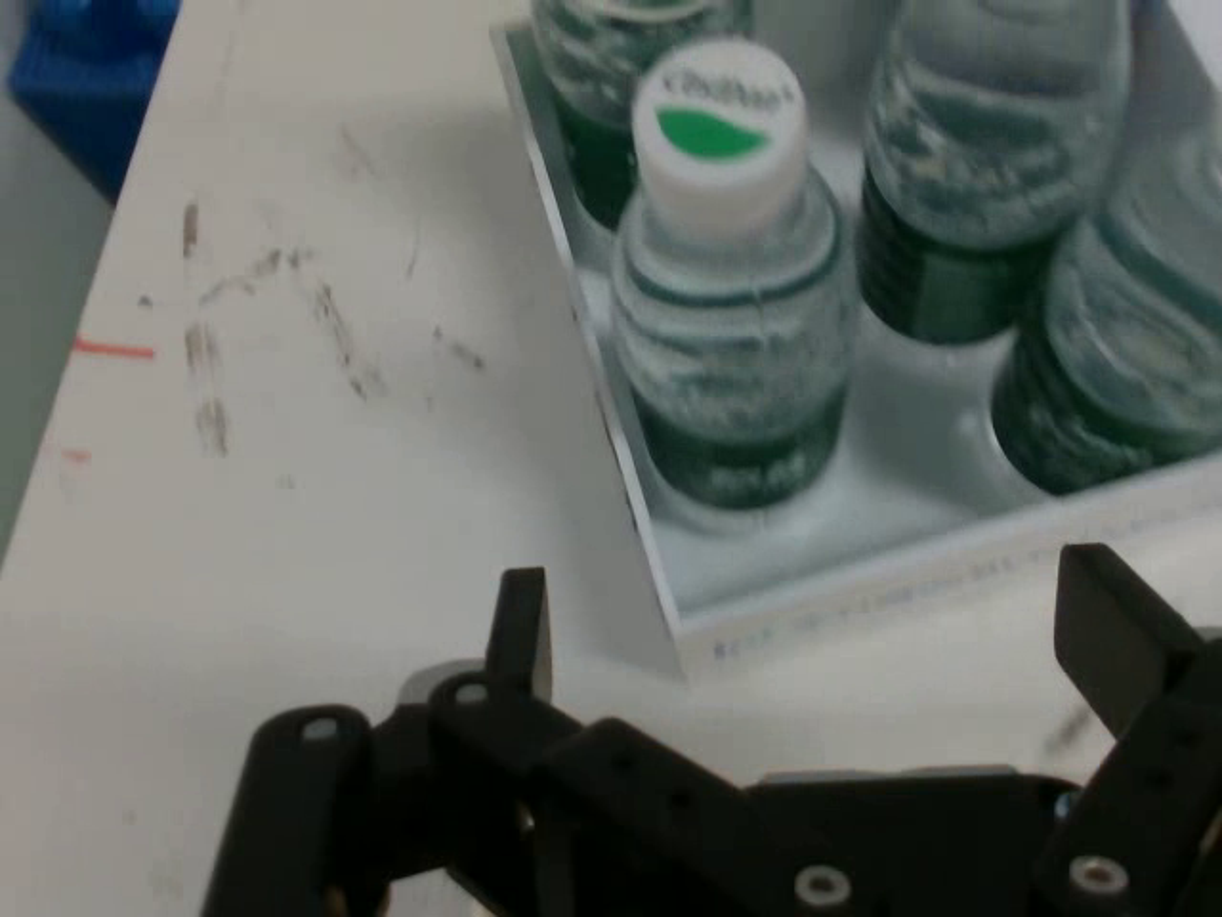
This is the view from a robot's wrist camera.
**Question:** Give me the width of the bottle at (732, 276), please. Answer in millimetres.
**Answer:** around 53mm

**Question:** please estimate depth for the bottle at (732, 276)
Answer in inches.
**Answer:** around 9.2in

